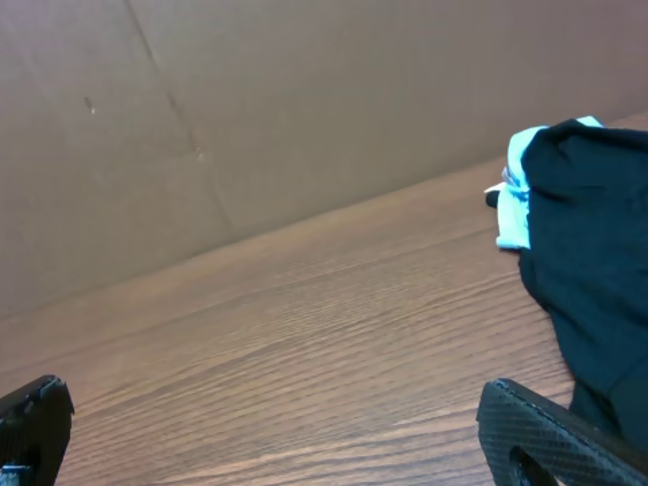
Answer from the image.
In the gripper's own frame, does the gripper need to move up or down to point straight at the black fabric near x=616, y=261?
Down.
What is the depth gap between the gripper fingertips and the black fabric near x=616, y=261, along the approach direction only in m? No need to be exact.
Roughly 0.21 metres.
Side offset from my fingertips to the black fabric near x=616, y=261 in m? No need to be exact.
Right: 0.24 metres.
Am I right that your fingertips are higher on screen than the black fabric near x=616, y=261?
No.
